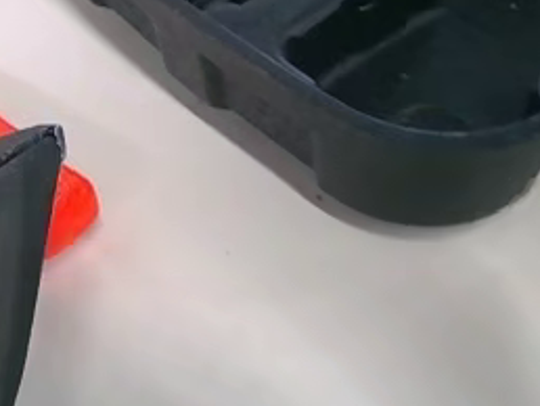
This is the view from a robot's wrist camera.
Q: what is distance of the point at <469, 199> to the camera
[cm]
A: 14.6 centimeters
Q: what is distance between the point at <164, 287> and the point at <145, 120>
[cm]
A: 4.2 centimeters
Q: Range to the point at <26, 134> (cm)?
A: 9.7 centimeters
